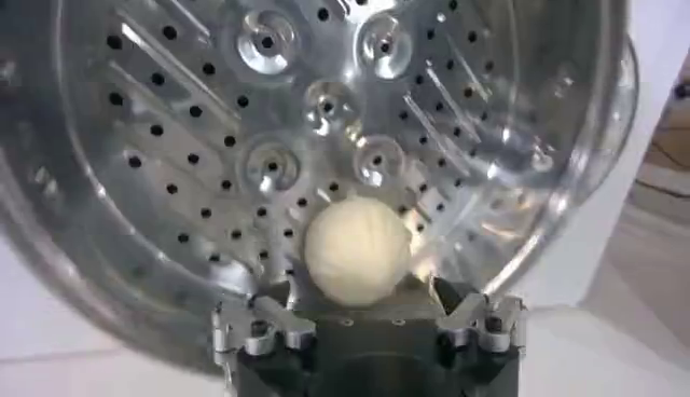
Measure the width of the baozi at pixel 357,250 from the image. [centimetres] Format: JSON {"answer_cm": 7.0}
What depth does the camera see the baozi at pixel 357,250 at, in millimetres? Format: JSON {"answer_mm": 217}
